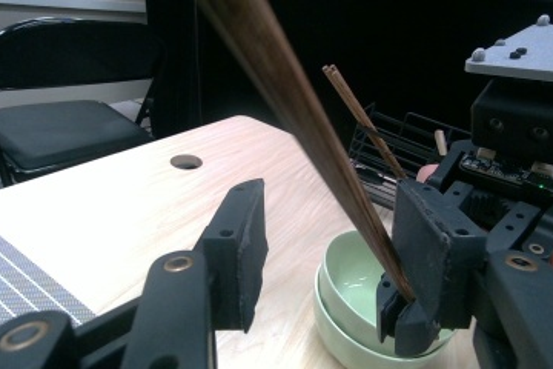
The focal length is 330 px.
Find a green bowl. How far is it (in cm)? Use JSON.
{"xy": [351, 271], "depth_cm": 32.6}
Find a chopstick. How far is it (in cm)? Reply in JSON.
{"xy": [331, 71], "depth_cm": 39.6}
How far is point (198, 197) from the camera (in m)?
0.458
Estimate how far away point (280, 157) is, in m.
0.612
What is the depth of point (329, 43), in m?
1.108
